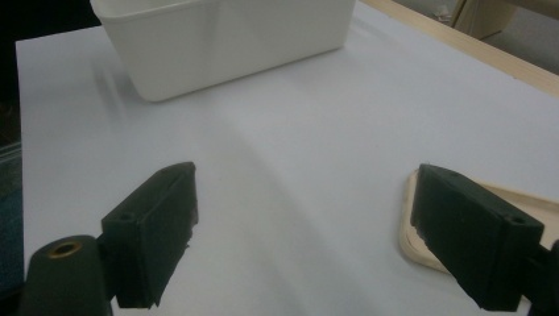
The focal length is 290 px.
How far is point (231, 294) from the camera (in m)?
0.18
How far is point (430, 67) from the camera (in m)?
0.34
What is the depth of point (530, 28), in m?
1.84
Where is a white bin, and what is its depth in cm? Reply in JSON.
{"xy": [191, 44], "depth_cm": 27.2}
